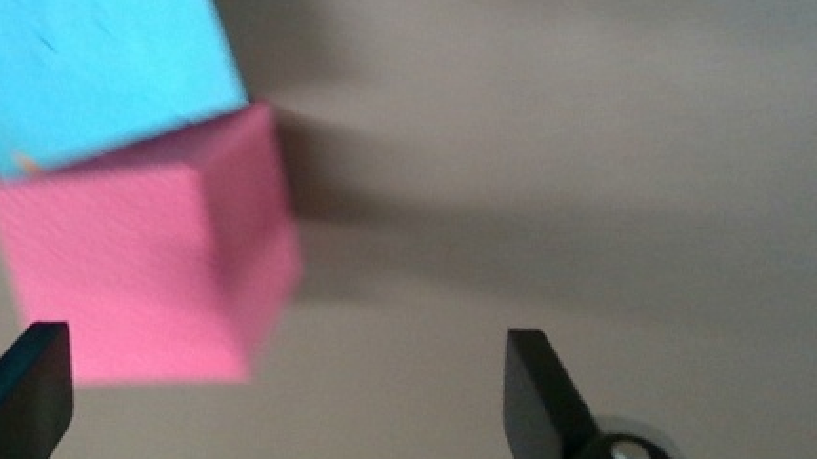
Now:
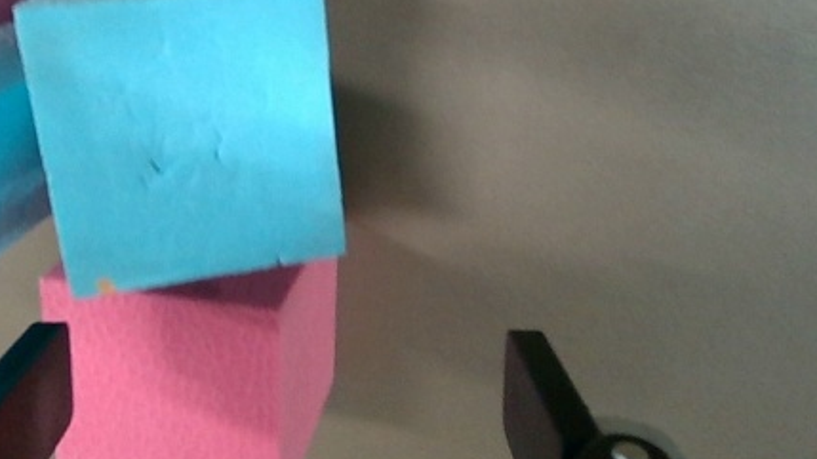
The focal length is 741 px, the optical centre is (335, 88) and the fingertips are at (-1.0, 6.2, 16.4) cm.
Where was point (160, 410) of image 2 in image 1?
[116, 291]
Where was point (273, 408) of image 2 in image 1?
[215, 265]
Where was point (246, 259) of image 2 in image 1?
[147, 116]
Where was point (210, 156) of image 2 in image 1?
[96, 27]
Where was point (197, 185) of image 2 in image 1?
[89, 56]
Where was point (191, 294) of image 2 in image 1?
[115, 169]
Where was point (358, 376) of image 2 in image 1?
[319, 259]
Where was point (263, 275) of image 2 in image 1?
[174, 136]
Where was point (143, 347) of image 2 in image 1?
[87, 234]
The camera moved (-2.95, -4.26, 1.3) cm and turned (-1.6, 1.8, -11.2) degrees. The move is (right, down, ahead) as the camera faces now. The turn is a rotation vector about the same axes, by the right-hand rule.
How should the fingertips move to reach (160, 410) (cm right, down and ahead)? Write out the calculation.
Match in image 1: (116, 291)
Lens distortion: small
Without the rotation = (116, 291) rotated by (1.6, -1.8, 11.2) degrees = (59, 222)
Shift in y = 222 - 410 = -188 px
Pixels from centre = 222 - 88 = 134 px
Depth = (focal length * move down - pixels from centre * move ahead) / shift = (741 * (-4.26) - 134 * 1.3) / (-188) = (-3156.66 - 174.2) / (-188) = -3330.86 / (-188) = 17.7 cm
Right of the camera = (x - centre x) * depth / focal length = (160 - 335) * 17.7 / 741 = -4.2 cm
Down from the camera = (y - centre y) * depth / focal length = (410 - 88) * 17.7 / 741 = 7.7 cm
From the fingertips = (right, down, depth) - fingertips = (-4.2, 7.7, 17.7) - (-1.0, 6.2, 16.4) = (-3.2, 1.5, 1.3) cm
Between the fingers? maybe
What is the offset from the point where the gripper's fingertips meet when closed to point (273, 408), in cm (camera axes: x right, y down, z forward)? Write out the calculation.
Match in image 1: (215, 265)
Lens distortion: small
Without the rotation = (215, 265) rotated by (1.6, -1.8, 11.2) degrees = (162, 216)
Shift in y = 216 - 408 = -192 px
Pixels from centre = 216 - 88 = 128 px
Depth = (focal length * move down - pixels from centre * move ahead) / shift = (741 * (-4.26) - 128 * 1.3) / (-192) = (-3156.66 - 166.4) / (-192) = -3323.06 / (-192) = 17.3 cm
Right of the camera = (x - centre x) * depth / focal length = (273 - 335) * 17.3 / 741 = -1.4 cm
Down from the camera = (y - centre y) * depth / focal length = (408 - 88) * 17.3 / 741 = 7.5 cm
From the fingertips = (right, down, depth) - fingertips = (-1.4, 7.5, 17.3) - (-1.0, 6.2, 16.4) = (-0.4, 1.3, 0.9) cm
Between the fingers? maybe
